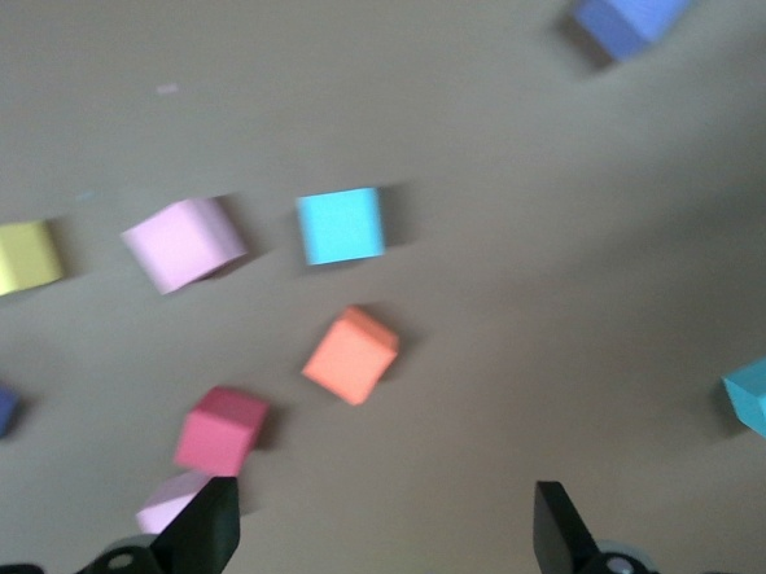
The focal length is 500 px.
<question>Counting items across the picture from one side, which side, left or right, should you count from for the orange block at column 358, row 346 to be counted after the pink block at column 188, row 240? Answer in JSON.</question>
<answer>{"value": "left"}</answer>
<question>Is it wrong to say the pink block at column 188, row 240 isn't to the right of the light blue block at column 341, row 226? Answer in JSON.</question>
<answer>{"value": "no"}</answer>
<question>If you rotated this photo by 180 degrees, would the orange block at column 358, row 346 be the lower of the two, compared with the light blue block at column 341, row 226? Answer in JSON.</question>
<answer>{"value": "no"}</answer>
